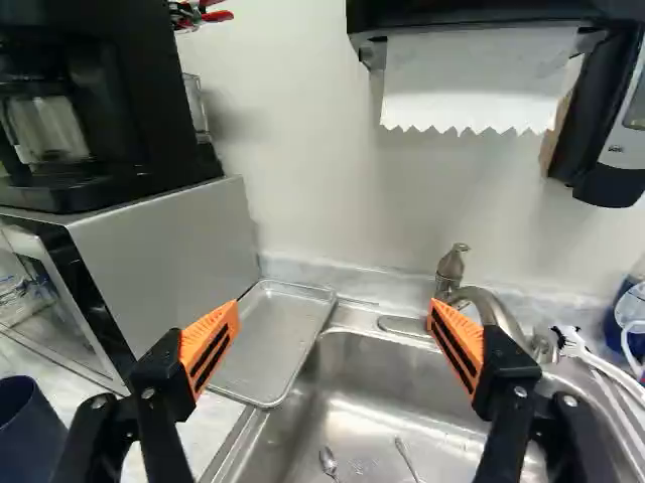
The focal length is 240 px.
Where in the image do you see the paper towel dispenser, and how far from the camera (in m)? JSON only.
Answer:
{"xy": [595, 126], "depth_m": 0.338}

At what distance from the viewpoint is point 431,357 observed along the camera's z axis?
50.8 cm

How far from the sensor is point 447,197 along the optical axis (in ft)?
1.68

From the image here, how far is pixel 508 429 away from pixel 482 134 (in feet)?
1.67

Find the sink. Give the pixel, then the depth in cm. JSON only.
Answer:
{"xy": [388, 401], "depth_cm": 56.5}

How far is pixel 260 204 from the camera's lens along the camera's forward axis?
65.8cm

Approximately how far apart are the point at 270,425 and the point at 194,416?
12.5cm

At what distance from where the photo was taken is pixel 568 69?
0.37 meters

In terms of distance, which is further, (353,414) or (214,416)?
(353,414)

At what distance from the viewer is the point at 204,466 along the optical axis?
0.32m

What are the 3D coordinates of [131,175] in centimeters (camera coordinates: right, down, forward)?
(-30.5, -11.6, 35.9)

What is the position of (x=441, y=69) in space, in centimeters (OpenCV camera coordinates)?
(13.0, -21.5, 27.9)

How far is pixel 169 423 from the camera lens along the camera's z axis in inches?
3.61

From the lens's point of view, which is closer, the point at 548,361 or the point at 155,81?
the point at 155,81

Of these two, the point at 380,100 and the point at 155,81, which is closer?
the point at 155,81

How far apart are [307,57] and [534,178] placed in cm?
50.3

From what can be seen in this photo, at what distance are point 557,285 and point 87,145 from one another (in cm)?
94.5

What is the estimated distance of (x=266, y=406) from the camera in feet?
1.25

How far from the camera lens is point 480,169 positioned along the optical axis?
1.553 feet

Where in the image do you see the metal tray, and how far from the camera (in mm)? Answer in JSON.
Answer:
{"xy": [275, 341], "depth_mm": 529}
